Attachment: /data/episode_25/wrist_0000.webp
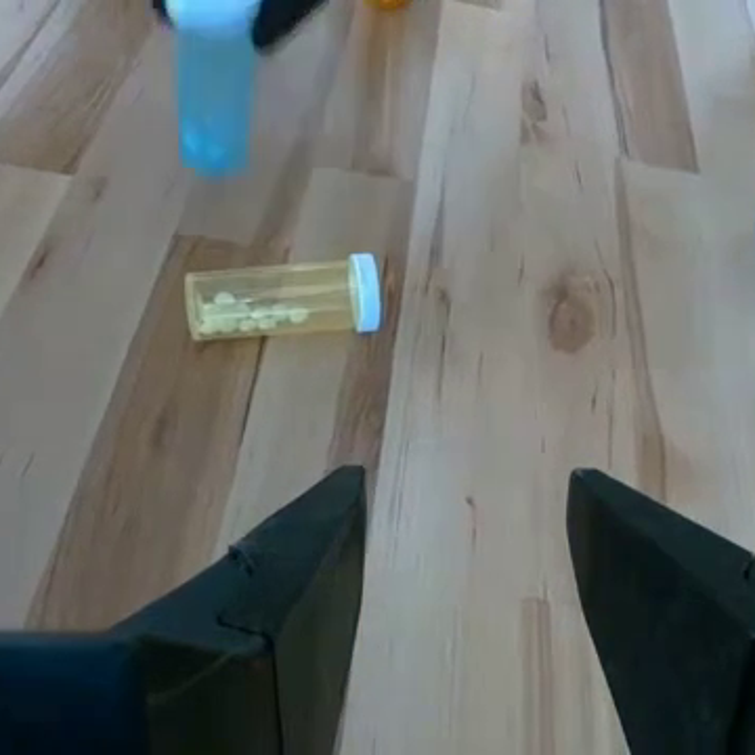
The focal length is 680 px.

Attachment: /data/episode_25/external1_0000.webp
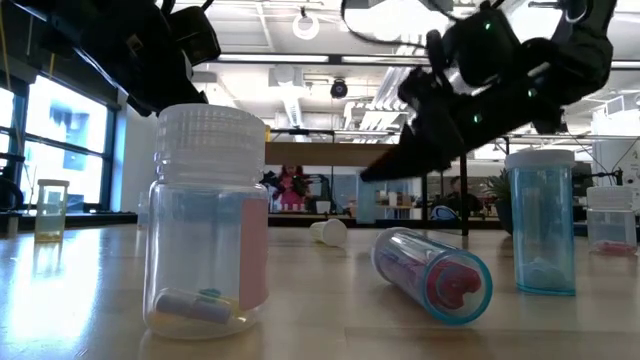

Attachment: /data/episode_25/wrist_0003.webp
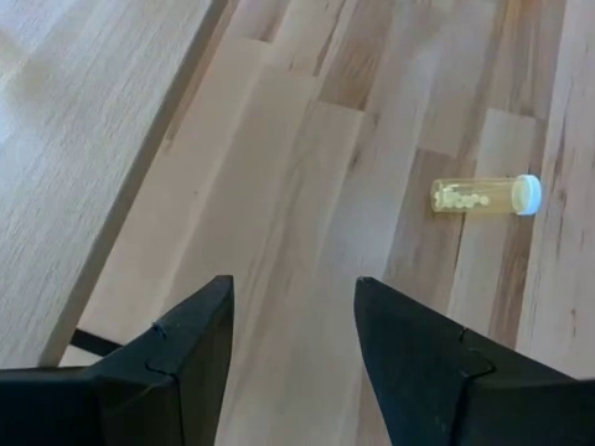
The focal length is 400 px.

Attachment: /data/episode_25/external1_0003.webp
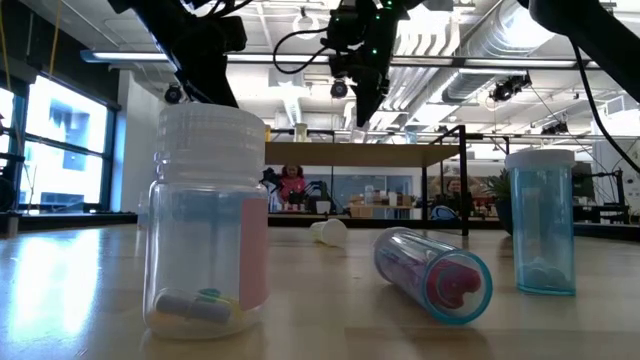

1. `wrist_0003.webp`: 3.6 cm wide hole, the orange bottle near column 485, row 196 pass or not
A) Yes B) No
A)
